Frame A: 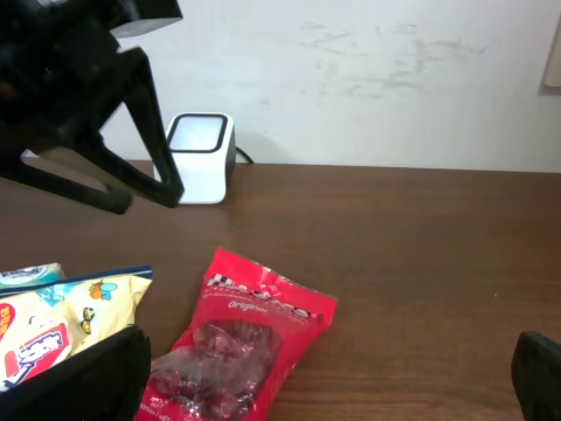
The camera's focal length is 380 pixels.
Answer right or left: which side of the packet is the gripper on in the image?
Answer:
right
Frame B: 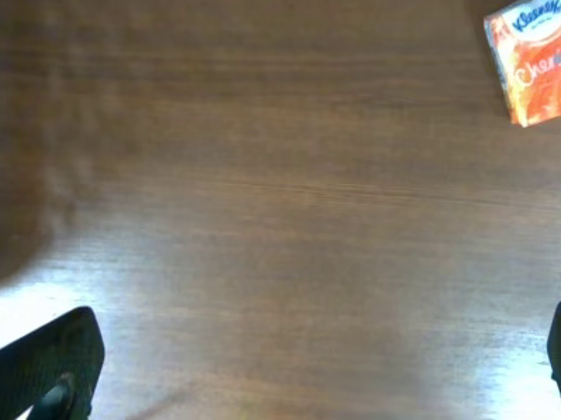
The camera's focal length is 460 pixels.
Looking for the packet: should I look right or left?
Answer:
right
